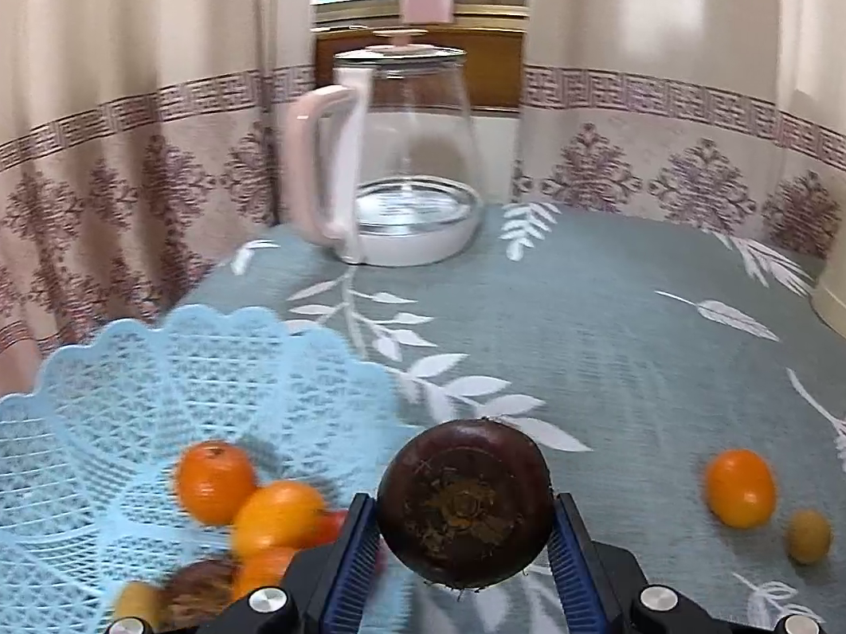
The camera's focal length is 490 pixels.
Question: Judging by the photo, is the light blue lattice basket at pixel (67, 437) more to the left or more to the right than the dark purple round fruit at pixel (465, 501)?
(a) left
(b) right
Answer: a

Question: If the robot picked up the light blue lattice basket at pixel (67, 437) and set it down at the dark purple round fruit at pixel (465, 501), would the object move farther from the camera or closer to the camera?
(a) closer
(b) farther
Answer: a

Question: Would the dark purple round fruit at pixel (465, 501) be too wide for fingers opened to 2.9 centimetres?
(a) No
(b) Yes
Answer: b

